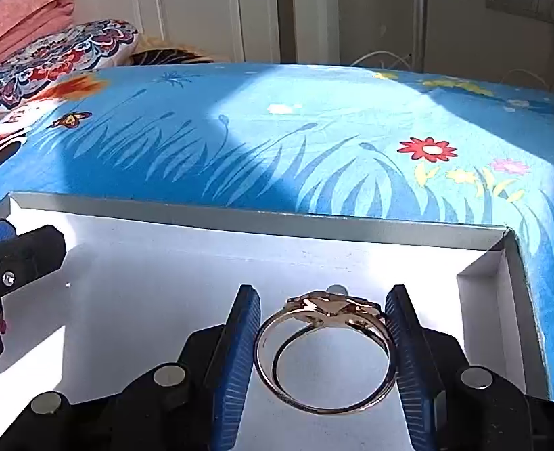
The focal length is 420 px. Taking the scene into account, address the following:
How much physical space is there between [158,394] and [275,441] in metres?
0.085

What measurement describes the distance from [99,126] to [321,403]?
1.026ft

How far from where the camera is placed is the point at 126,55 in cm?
71.2

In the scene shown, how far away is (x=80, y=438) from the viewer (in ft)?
0.222

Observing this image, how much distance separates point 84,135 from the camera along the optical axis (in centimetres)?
34.4

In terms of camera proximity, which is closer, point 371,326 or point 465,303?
point 371,326

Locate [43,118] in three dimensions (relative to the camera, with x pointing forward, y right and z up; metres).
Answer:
(0.380, -0.249, 0.106)

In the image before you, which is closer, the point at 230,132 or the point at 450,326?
the point at 450,326

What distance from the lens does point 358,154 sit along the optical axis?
0.279m

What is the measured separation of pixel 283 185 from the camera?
261 millimetres

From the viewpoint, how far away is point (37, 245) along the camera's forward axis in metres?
0.144

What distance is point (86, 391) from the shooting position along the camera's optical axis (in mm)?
162

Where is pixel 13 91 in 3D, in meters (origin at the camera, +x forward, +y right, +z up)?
(0.595, -0.465, 0.219)

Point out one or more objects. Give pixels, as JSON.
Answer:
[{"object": "thin gold-coloured metal ring bangle", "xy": [327, 353]}]

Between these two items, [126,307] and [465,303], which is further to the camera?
[126,307]

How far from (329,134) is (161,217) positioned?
15.0cm

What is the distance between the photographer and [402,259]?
185 mm

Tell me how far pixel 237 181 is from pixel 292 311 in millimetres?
164
